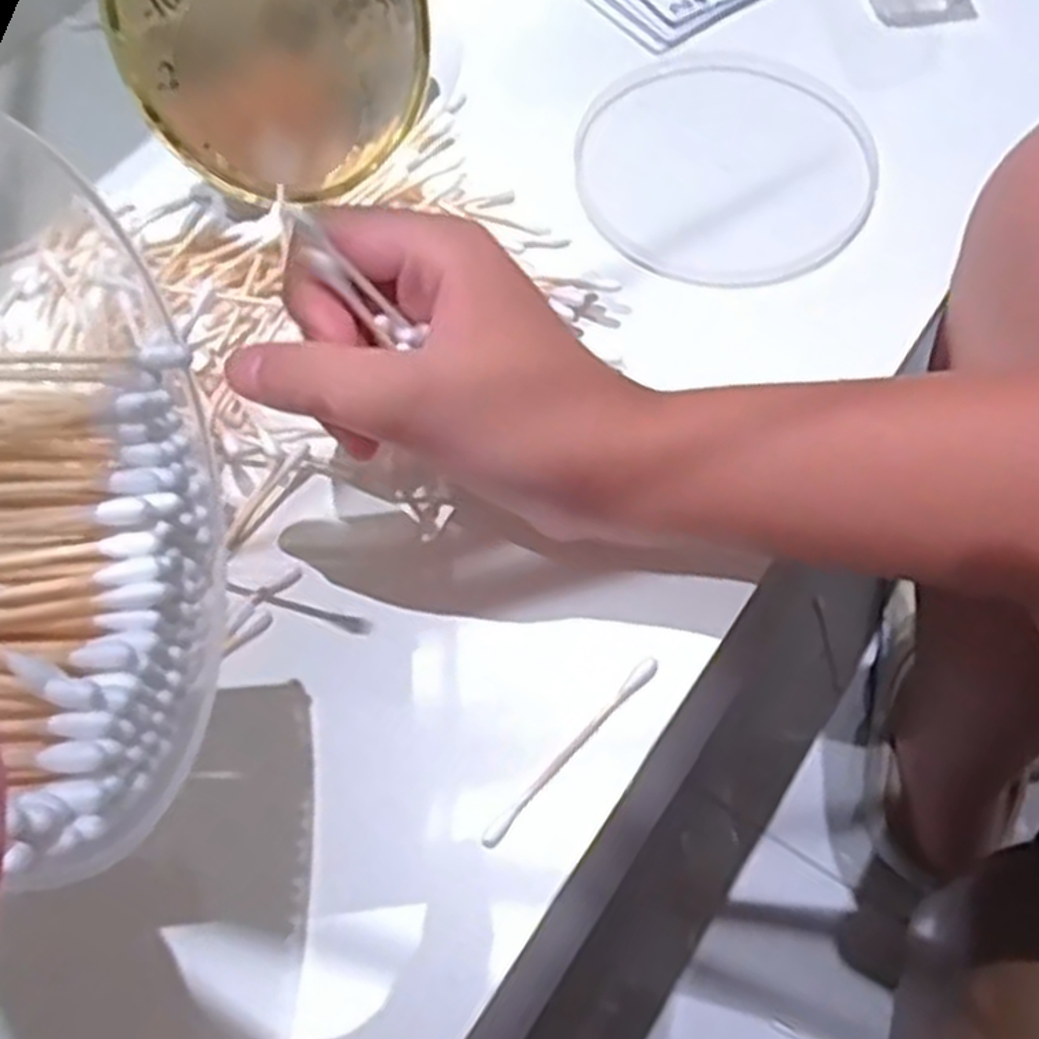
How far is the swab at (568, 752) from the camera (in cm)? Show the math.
Edge pixels: (655, 660), (483, 846)
Physical size ≈ 7.3 cm
Size in pixels = √((655 - 483)² + (846 - 660)²) = 253 px
Focal length ≈ 1020 px
Distance from the camera = focal length · physical size / size in pixels = 1020 · 7.3 / 253 = 29.4 cm
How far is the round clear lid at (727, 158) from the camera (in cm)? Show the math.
Edge pixels: (574, 171), (878, 171)
Physical size ≈ 12.1 cm
Size in pixels = 878 - 574 = 304 px
Distance from the camera = focal length · physical size / size in pixels = 1020 · 12.1 / 304 = 40.6 cm
